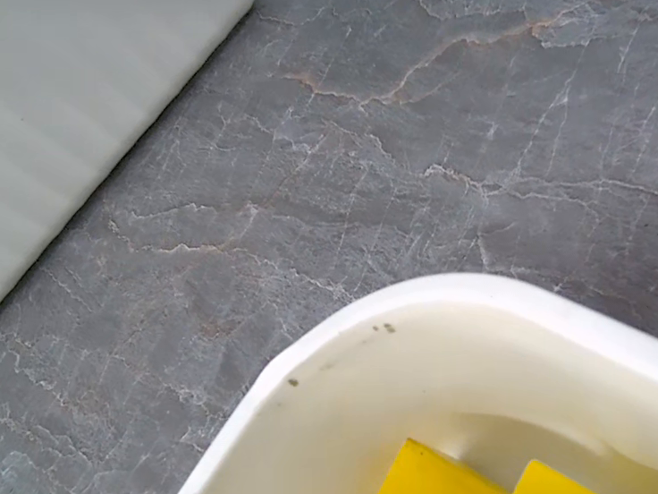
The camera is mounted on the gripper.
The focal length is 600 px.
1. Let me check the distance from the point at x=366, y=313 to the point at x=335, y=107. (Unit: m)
Around 0.177 m.
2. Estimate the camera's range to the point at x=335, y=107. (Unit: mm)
Around 288 mm.
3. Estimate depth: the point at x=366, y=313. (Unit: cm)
Around 12.6 cm.
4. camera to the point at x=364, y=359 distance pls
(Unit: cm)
Around 13.1 cm.
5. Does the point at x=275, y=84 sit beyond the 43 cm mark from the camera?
No.
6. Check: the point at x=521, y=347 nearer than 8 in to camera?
Yes.
